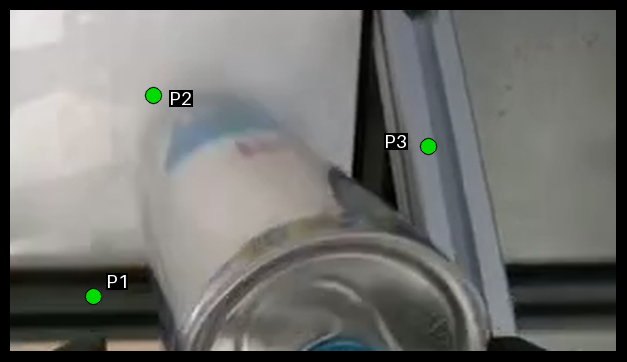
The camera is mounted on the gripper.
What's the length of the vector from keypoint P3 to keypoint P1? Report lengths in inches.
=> 4.8 inches
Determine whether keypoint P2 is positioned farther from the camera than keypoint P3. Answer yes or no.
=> yes
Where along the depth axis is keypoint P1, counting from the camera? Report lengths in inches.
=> 8.9 inches
